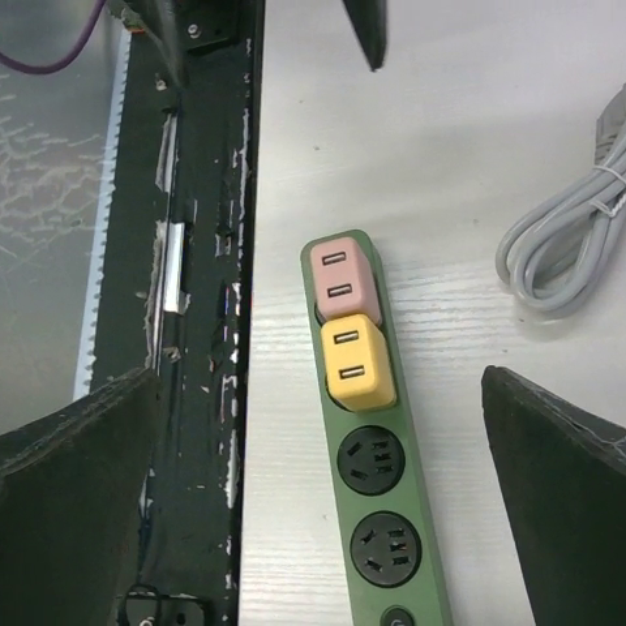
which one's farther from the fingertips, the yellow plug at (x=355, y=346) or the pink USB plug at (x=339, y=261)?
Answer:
the pink USB plug
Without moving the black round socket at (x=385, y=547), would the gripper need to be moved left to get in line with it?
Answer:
nope
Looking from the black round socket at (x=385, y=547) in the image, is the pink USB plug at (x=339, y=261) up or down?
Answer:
up
